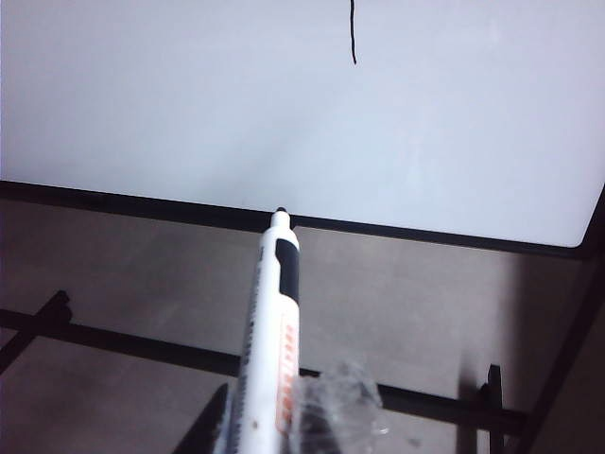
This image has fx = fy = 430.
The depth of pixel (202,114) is 18.6 inches.
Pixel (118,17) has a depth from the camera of 16.9 inches.
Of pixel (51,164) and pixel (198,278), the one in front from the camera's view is pixel (51,164).
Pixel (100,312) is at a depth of 57.7 inches.
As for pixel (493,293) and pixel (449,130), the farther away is pixel (493,293).
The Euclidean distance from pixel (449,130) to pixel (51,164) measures 20.1 inches.
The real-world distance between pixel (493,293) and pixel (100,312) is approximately 51.6 inches.
